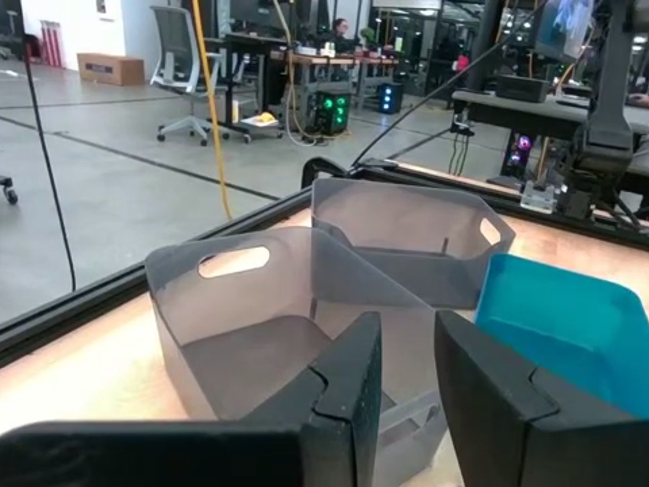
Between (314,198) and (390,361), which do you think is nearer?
(390,361)

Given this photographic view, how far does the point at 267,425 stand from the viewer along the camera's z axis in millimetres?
36

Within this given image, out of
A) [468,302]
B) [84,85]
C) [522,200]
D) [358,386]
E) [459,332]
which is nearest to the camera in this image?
[358,386]

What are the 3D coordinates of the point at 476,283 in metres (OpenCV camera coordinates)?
(0.147, 0.038, 0.410)

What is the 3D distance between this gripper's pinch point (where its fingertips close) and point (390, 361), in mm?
207

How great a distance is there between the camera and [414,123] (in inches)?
217.18

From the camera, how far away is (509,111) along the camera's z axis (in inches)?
40.86

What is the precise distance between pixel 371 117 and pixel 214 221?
12.015 feet

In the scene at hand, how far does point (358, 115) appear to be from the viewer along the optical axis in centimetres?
592.2

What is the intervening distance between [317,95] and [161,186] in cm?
258.5

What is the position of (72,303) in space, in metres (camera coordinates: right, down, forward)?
(-0.195, 0.047, 0.357)

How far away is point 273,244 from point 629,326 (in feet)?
1.010

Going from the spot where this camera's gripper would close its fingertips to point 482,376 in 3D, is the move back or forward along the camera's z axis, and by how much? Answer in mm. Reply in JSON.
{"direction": "back", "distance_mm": 37}

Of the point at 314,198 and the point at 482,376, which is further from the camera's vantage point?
the point at 314,198

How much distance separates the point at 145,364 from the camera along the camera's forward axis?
1.064 feet

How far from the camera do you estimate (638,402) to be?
29.7cm

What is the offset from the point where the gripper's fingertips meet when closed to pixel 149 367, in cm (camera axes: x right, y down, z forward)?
(-14.4, 6.8, 21.5)

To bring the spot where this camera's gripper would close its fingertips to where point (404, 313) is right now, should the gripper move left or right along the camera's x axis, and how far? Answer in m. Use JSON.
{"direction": "right", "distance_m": 0.033}

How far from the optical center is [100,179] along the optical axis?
314.2cm

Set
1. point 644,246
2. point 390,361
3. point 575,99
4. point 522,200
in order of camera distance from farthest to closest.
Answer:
point 575,99 > point 522,200 > point 644,246 > point 390,361

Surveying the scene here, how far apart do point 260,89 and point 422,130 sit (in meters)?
1.964

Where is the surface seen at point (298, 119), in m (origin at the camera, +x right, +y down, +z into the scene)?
(-0.289, -1.422, 5.104)

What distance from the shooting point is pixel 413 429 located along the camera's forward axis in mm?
224

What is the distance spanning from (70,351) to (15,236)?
2.372 meters

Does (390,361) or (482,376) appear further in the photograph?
(390,361)

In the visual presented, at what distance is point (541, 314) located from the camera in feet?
1.295

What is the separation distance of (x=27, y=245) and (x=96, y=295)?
2.214 meters
